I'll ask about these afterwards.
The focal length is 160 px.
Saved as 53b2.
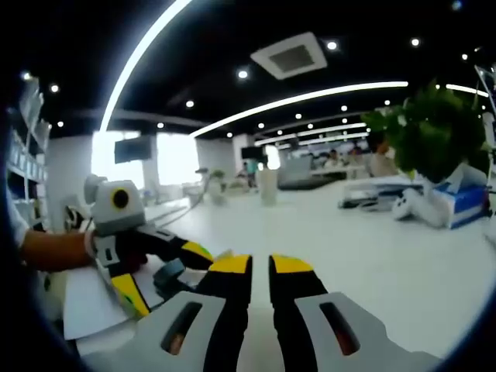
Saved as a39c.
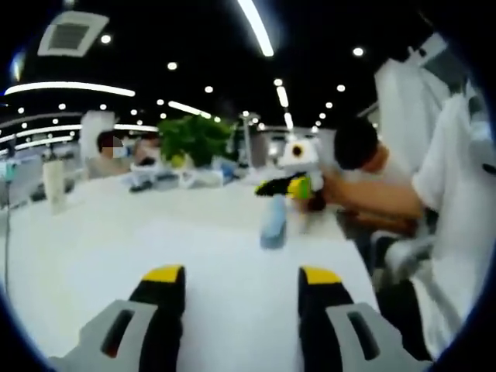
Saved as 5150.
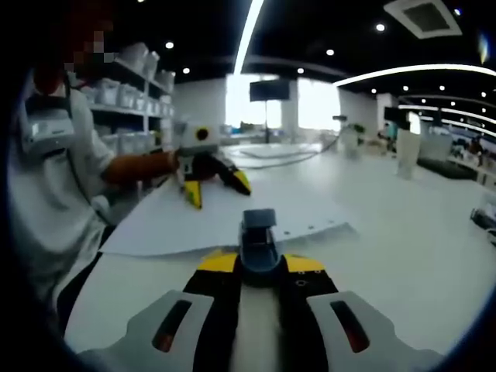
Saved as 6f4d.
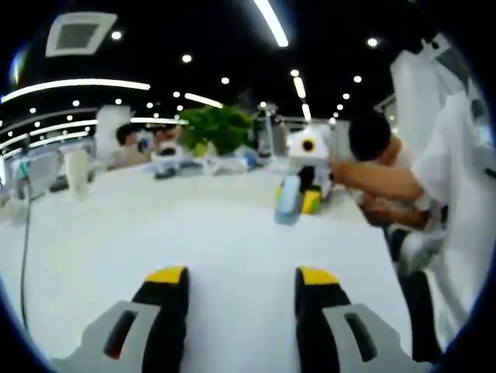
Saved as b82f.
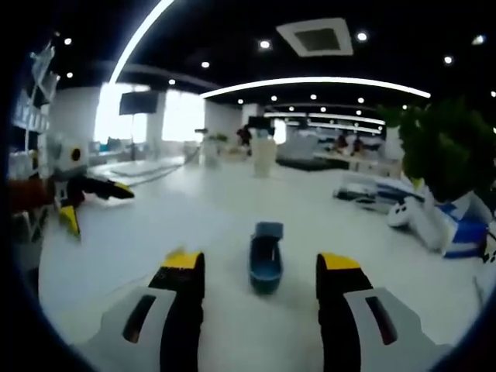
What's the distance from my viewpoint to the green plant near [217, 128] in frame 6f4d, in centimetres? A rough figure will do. 52 centimetres
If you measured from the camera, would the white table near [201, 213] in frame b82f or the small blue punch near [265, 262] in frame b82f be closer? the small blue punch
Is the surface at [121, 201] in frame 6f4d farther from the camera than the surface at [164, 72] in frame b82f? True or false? false
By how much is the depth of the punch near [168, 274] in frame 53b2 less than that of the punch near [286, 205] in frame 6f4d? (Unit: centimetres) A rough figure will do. 7 centimetres
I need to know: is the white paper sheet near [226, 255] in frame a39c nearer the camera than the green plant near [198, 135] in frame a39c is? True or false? true
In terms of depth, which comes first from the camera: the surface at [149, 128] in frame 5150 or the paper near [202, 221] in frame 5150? the paper near [202, 221] in frame 5150
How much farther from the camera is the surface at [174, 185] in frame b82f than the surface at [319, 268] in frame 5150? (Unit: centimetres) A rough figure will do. 31 centimetres
